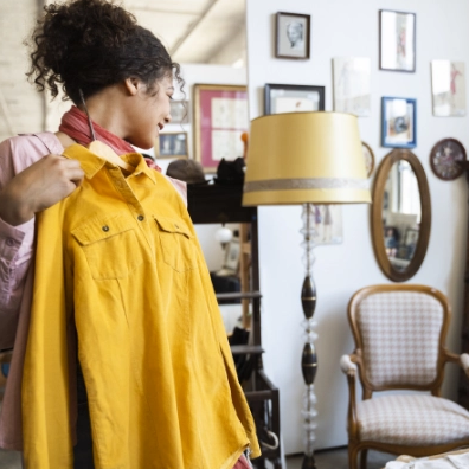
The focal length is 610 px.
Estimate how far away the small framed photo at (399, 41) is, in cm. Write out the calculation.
Endpoints: (397, 11), (397, 71)
Real span ~ 33.3 cm
Apparent span = 71 - 11 = 60 px
Distance = focal length * real span / apparent span = 610 * 33.3 / 60 = 338.6 cm
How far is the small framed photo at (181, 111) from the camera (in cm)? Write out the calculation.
Endpoints: (179, 100), (179, 124)
Real span ~ 12.5 cm
Apparent span = 124 - 100 = 24 px
Distance = focal length * real span / apparent span = 610 * 12.5 / 24 = 317.7 cm
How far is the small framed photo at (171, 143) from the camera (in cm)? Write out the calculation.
Endpoints: (155, 152), (188, 152)
Real span ~ 17.2 cm
Apparent span = 188 - 155 = 33 px
Distance = focal length * real span / apparent span = 610 * 17.2 / 33 = 317.9 cm
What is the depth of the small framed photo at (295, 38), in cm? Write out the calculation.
Endpoints: (292, 13), (292, 58)
Real span ~ 23.8 cm
Apparent span = 58 - 13 = 45 px
Distance = focal length * real span / apparent span = 610 * 23.8 / 45 = 322.6 cm
